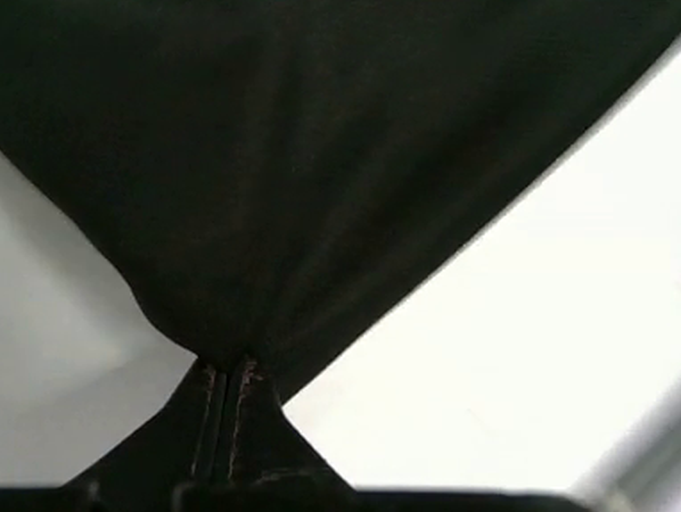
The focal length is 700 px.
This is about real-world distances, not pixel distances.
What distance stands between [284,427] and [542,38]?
0.153 metres

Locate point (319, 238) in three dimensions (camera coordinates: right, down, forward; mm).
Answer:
(-6, -4, 178)

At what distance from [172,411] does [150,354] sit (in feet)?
0.219

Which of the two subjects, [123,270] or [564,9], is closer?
[123,270]

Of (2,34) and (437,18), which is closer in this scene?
(2,34)

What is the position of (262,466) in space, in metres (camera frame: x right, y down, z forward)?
(-0.010, 0.026, 0.085)

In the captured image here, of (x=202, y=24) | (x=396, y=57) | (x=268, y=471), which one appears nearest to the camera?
(x=268, y=471)

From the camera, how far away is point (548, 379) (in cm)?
25.9

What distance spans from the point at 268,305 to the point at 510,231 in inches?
3.70

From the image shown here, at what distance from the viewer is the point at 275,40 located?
0.165 m

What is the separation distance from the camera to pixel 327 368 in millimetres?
201

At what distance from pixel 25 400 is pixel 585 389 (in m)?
0.204

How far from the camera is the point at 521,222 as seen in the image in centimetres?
23.2

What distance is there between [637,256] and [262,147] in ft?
0.547

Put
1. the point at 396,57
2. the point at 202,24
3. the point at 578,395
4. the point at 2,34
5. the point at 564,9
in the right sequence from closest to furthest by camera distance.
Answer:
1. the point at 2,34
2. the point at 202,24
3. the point at 396,57
4. the point at 564,9
5. the point at 578,395

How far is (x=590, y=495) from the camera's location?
0.954 feet

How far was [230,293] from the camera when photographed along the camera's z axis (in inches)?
6.60

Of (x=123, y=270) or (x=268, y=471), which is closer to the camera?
(x=268, y=471)

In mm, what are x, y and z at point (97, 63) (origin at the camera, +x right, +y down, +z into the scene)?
(-51, -40, 144)

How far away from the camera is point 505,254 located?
23.2 cm

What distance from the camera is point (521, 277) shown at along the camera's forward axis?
0.783 ft

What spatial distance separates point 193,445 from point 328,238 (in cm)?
9.4

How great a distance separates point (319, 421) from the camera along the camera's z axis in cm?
20.3
